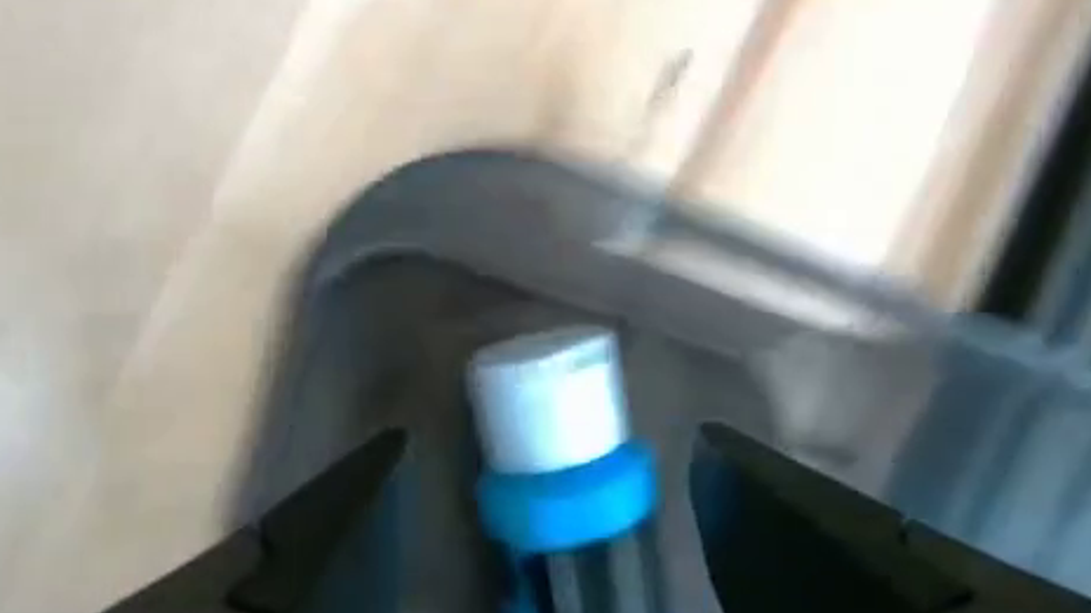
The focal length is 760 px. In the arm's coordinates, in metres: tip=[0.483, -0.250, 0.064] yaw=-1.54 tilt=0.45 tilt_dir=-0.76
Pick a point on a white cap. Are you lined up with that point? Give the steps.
White cap: at (541, 379)
Going straight down, the gripper lands at: (493, 415)
Error right in the picture ≈ 0.007 m
Error up in the picture ≈ 0.007 m
Picture right, in the arm's axes = (cos(yaw), sin(yaw)) = (cos(-1.54), sin(-1.54)) = (0.031, -1.000)
Picture up, in the arm's axes = (-sin(yaw), cos(yaw)) = (1.000, 0.031)
Move = error right × picture right + error up × picture up = 0.007 × (0.031, -1.000) + 0.007 × (1.000, 0.031) = (0.007, -0.007) m
Target = tip + move = (0.483, -0.250) + (0.007, -0.007) = (0.490, -0.257) m
Distance to move = √(0.007² + (-0.007)²) = 0.010 m
Lined up (within 0.02 m)? 0.010 < 0.02, so yes
